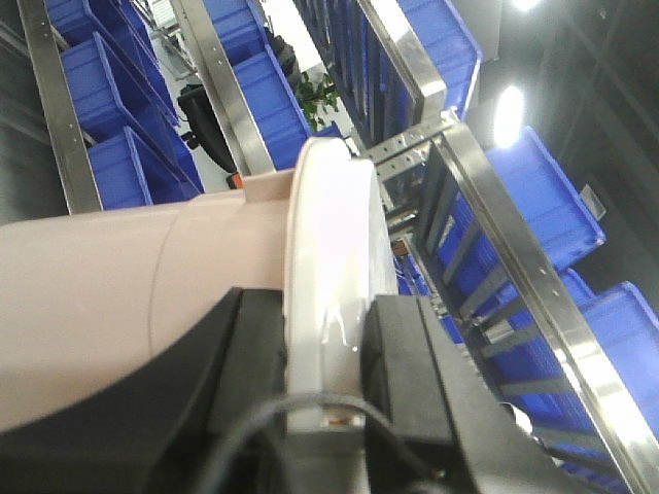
[request] Pixel (545, 464) is how far from the camera? In centimetres, please.
[reply] 6.9 centimeters.
[request] What's the camera depth reading for pixel (50, 410)? In centimetres, please.
[reply] 14.1 centimeters.
[request] distance camera pixel (187, 320)
In centimetres, please.
[reply] 14.6 centimeters.
